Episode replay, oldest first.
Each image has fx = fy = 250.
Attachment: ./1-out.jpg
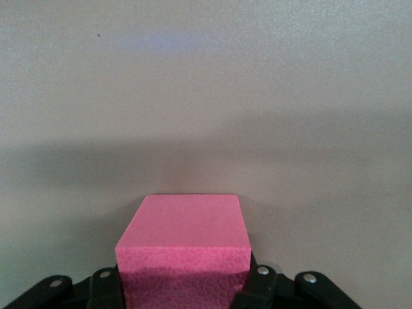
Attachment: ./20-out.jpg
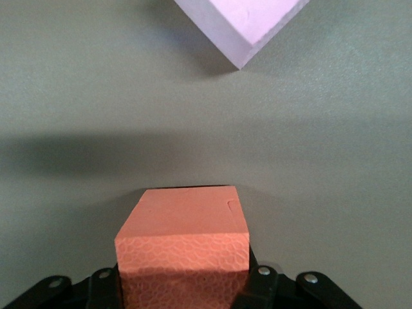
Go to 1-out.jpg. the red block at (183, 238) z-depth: 0.111 m
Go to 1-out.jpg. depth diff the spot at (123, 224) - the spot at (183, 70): 0.029 m
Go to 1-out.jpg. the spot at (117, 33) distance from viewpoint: 0.137 m
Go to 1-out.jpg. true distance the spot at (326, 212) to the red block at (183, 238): 0.103 m
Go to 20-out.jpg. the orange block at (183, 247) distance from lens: 0.109 m
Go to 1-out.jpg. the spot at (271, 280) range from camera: 0.106 m
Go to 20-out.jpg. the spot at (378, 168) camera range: 0.172 m
